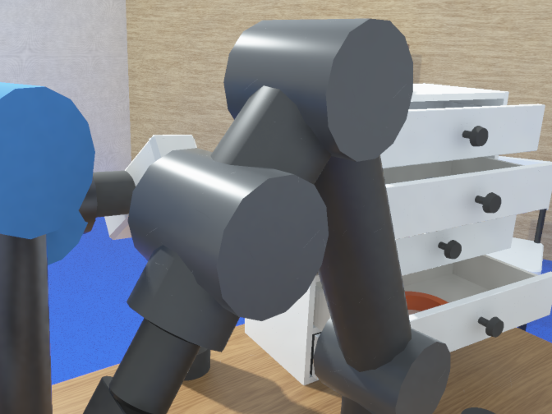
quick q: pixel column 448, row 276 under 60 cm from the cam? No.
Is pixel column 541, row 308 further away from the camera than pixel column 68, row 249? Yes.
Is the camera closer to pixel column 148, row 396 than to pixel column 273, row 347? Yes.
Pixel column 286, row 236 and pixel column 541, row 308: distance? About 66.2 cm.
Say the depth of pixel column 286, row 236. I'd say 32.1 cm.
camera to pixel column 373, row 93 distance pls I'd estimate 34.7 cm.
